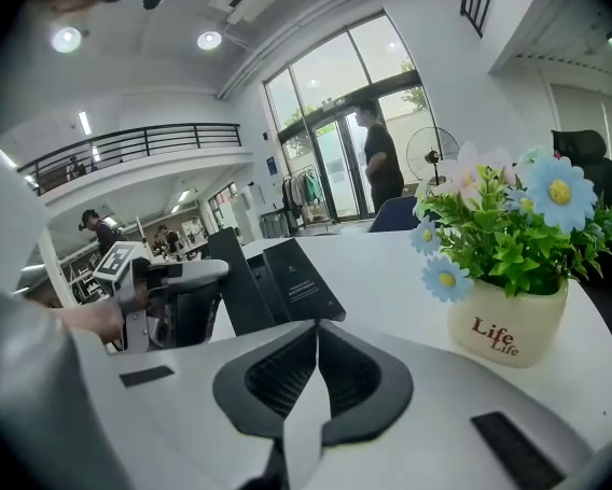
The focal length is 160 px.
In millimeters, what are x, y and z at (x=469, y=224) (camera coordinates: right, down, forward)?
(118, -15, 85)

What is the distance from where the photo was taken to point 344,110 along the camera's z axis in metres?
2.722

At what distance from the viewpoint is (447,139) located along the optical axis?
1.782m

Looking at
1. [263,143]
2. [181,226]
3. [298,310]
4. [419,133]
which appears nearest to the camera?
[298,310]

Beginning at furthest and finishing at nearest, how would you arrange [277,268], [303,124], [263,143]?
[263,143] → [303,124] → [277,268]

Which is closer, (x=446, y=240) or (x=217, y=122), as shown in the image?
(x=446, y=240)

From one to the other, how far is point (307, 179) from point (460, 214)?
3.530 m

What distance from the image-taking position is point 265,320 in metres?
0.174

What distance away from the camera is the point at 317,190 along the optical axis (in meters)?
3.549

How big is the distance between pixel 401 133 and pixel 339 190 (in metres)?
1.773

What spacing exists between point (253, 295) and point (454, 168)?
258 millimetres

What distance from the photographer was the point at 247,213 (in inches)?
191.22

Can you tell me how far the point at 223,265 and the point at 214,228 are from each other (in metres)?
7.240

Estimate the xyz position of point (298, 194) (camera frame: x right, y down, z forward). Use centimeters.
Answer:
(-16.7, -114.6, 360.2)

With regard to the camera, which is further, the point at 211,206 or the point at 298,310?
the point at 211,206

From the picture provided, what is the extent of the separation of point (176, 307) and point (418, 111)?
3.713m

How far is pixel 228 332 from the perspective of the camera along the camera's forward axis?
10.25 inches

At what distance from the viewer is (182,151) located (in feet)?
10.207

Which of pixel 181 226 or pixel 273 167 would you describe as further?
pixel 181 226

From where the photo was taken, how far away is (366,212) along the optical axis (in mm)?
3431

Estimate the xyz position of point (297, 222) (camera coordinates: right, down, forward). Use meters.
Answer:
(-0.223, -0.614, 4.400)

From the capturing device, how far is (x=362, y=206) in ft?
11.276

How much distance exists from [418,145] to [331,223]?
2.526 m
